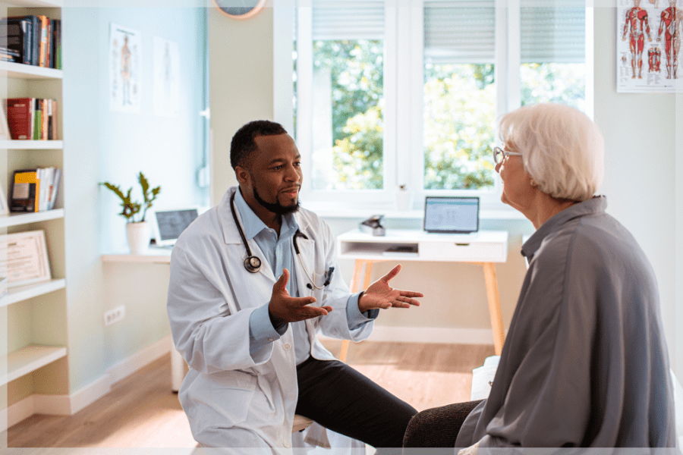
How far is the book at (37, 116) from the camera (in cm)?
254.5
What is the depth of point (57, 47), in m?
2.604
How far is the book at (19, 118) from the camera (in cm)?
249.8
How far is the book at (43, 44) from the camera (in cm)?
253.5
